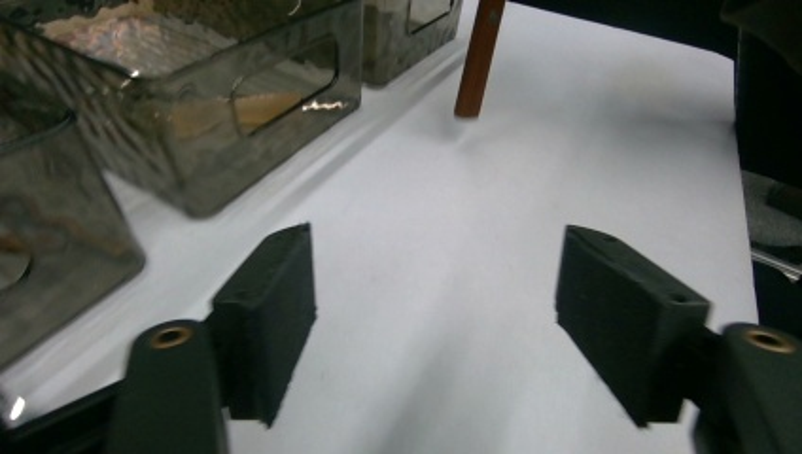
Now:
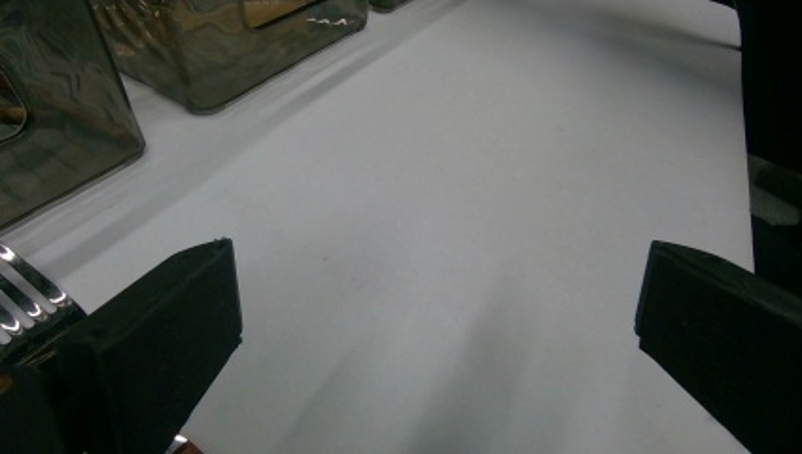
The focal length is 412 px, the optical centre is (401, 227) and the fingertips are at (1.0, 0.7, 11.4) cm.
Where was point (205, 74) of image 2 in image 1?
[203, 178]
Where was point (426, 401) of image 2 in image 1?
out of view
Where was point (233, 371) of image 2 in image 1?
out of view
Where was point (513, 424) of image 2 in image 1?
out of view
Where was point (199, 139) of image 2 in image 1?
[198, 246]
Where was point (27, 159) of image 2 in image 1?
[34, 288]
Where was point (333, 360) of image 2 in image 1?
out of view
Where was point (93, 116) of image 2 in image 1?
[95, 237]
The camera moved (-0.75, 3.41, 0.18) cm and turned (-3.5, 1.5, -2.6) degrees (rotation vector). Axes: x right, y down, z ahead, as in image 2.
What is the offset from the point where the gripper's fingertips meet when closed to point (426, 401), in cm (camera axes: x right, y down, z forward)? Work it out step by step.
In image 1: out of view, so can't triangulate
Depth: about 13.2 cm
Right of the camera = (x - centre x) * depth / focal length = (426 - 401) * 13.2 / 412 = 0.8 cm
Down from the camera = (y - centre y) * depth / focal length = (401 - 227) * 13.2 / 412 = 5.6 cm
Offset = (right, down, depth) - fingertips = (0.8, 5.6, 13.2) - (1.0, 0.7, 11.4) = (-0.2, 4.9, 1.8) cm
Between the fingers? no
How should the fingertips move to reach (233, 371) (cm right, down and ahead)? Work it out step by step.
In image 1: out of view, so can't triangulate
Depth: about 12.9 cm
Right of the camera = (x - centre x) * depth / focal length = (233 - 401) * 12.9 / 412 = -5.3 cm
Down from the camera = (y - centre y) * depth / focal length = (371 - 227) * 12.9 / 412 = 4.5 cm
Offset = (right, down, depth) - fingertips = (-5.3, 4.5, 12.9) - (1.0, 0.7, 11.4) = (-6.3, 3.8, 1.5) cm
Between the fingers? no
